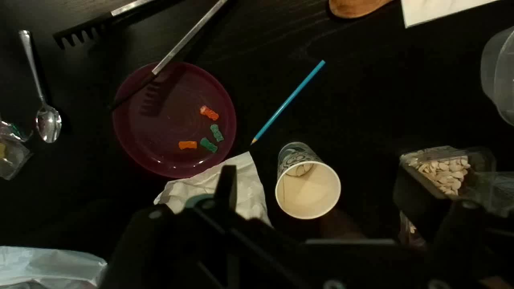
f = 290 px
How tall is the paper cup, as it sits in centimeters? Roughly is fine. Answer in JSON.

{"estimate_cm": 11}

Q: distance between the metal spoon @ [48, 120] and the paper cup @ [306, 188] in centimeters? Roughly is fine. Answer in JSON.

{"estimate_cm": 42}

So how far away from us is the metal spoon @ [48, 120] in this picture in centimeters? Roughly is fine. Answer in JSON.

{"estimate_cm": 45}

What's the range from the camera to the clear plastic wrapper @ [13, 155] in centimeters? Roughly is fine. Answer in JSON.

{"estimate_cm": 48}

